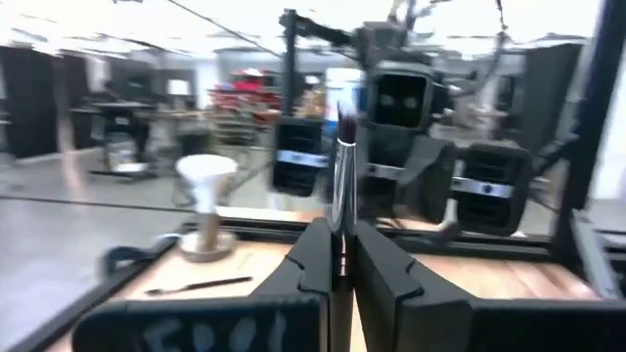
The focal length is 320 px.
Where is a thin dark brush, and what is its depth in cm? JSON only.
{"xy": [346, 123], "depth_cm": 10.3}
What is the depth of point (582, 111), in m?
0.51
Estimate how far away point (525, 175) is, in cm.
20.9
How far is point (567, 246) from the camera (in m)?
0.56
